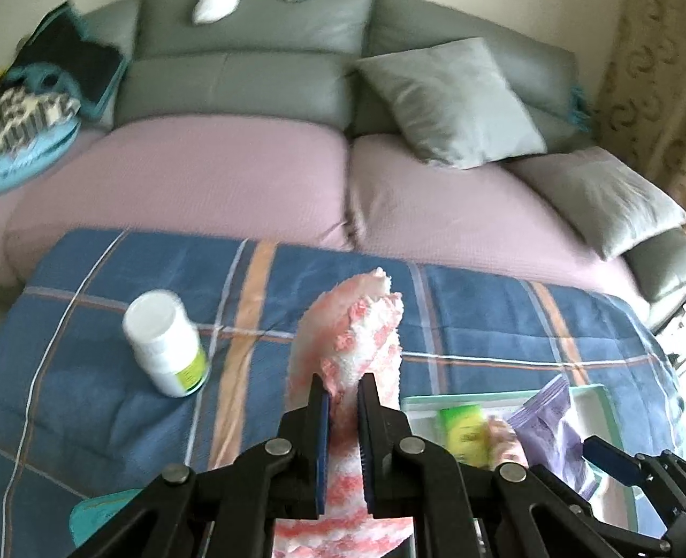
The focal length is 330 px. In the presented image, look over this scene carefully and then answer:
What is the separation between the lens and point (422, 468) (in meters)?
0.07

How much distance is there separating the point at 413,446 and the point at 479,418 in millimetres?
244

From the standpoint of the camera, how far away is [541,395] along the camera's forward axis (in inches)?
6.77

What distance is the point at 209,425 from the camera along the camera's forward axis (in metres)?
0.26

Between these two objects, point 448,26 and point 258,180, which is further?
point 448,26

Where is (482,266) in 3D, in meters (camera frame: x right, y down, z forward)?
(0.226, -0.022, 0.498)

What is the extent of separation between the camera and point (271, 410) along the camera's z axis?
277 mm

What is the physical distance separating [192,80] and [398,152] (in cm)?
62.7

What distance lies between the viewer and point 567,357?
36.8 cm

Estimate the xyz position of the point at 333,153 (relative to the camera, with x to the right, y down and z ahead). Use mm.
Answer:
(-23, -298, 744)

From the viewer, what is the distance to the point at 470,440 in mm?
254

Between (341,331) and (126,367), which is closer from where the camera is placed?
(341,331)

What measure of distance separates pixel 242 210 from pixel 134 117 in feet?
2.28

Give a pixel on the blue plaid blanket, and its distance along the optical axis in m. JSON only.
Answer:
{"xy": [89, 392], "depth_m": 0.241}

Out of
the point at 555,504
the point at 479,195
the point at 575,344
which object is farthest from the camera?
the point at 479,195

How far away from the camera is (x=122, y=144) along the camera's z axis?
631 mm

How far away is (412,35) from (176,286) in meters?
0.96

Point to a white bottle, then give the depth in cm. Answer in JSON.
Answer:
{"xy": [166, 344], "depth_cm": 21.7}

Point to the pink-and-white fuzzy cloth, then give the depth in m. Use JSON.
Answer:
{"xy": [356, 327], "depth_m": 0.108}

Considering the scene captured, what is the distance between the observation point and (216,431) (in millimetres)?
254
